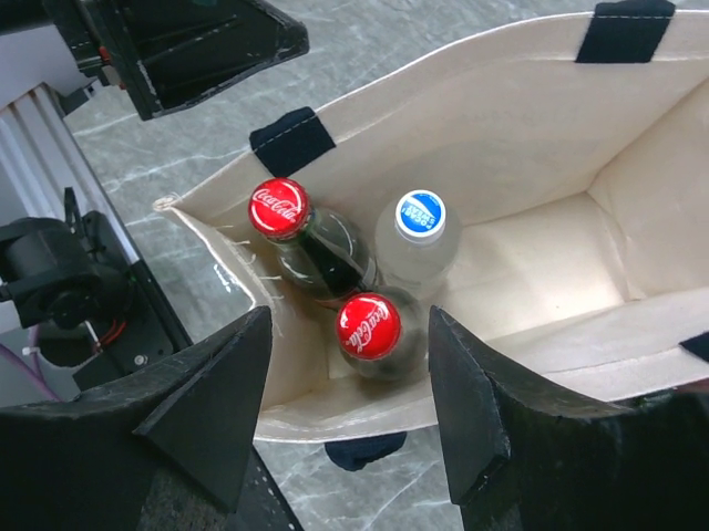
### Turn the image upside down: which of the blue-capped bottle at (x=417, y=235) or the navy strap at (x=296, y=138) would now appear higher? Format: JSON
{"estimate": "the blue-capped bottle"}

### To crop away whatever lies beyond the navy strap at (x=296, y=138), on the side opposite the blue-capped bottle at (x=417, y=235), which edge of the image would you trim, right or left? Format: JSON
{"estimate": "left"}

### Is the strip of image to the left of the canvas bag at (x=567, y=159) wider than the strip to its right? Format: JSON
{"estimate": "yes"}

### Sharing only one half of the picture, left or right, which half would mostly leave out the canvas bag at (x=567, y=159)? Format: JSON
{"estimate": "left"}

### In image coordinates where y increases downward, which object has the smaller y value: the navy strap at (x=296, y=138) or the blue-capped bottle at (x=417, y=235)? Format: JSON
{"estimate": "the navy strap"}

